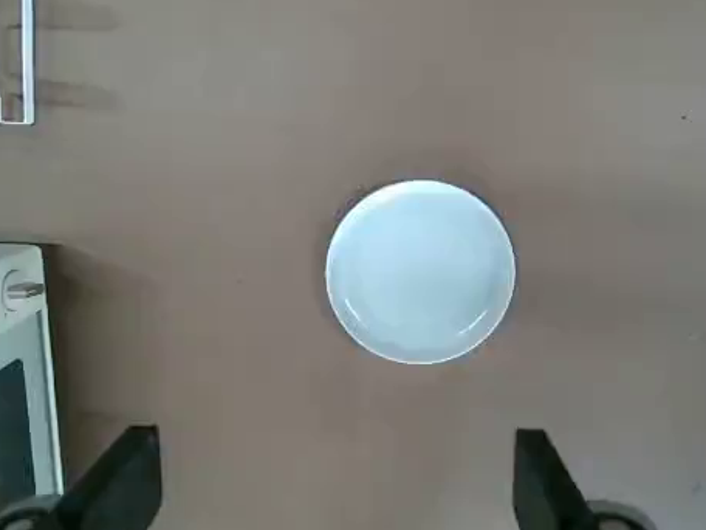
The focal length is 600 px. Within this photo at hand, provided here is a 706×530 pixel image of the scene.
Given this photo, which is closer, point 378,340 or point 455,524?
point 378,340

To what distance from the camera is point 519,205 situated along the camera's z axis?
587mm

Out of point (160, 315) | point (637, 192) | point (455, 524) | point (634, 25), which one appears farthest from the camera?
point (455, 524)

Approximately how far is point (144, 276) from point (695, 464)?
2.028ft

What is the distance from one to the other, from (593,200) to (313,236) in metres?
0.280

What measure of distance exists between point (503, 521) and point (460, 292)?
0.272m

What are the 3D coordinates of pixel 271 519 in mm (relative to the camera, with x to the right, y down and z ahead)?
(-89, 282, 676)

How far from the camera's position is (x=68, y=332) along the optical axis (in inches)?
25.00

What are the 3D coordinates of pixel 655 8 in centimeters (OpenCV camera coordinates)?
(28.3, -24.0, 54.0)

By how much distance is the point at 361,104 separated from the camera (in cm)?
57.2

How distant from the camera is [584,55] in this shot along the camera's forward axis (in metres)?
0.552

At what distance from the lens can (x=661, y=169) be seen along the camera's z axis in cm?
57.4

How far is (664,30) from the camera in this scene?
0.544m

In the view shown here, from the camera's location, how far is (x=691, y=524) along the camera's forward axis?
658 millimetres

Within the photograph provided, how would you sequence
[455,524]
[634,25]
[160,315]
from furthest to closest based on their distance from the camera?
[455,524] → [160,315] → [634,25]

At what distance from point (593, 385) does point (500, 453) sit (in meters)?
0.123

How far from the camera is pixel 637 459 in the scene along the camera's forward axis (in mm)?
643

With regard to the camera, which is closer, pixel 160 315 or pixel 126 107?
pixel 126 107

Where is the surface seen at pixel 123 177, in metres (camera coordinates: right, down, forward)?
(-0.227, -0.087, 0.597)

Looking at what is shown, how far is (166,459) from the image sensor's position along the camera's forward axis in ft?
2.179

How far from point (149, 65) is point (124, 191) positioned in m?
0.125

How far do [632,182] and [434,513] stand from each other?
41.0 cm
